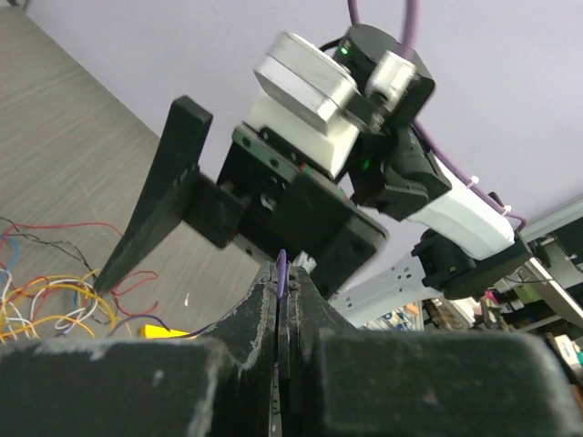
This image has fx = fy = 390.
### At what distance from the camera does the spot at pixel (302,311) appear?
Approximately 3.7 in

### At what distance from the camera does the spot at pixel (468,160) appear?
Approximately 30.5 in

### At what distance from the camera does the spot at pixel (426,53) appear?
Approximately 26.9 in

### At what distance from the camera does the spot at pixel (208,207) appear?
Approximately 10.3 in

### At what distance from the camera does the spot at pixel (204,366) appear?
Approximately 1.5 in

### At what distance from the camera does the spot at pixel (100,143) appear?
Approximately 27.3 in

